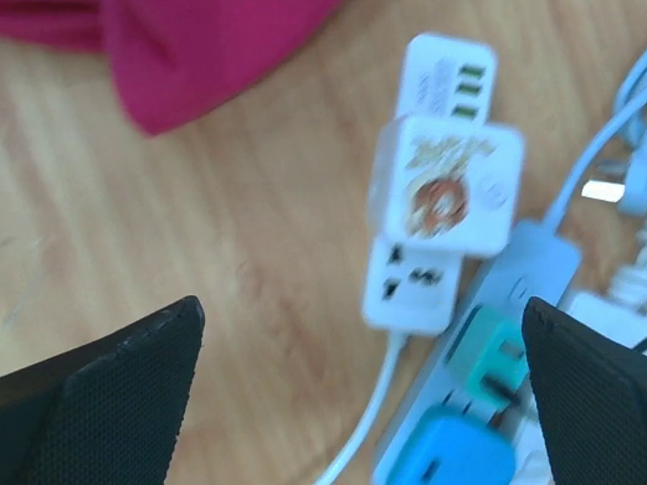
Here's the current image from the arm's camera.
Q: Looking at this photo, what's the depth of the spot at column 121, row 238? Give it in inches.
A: The spot at column 121, row 238 sits about 12.4 in away.
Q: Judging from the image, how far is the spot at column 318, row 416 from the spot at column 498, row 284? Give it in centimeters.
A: It's about 13.2 cm.
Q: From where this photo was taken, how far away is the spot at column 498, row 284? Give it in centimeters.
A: Close to 28.8 cm.
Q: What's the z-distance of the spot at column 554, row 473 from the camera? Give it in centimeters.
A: It's about 11.7 cm away.
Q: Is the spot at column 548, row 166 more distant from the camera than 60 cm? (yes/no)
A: No
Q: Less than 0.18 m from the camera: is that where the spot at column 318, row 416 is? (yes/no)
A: No
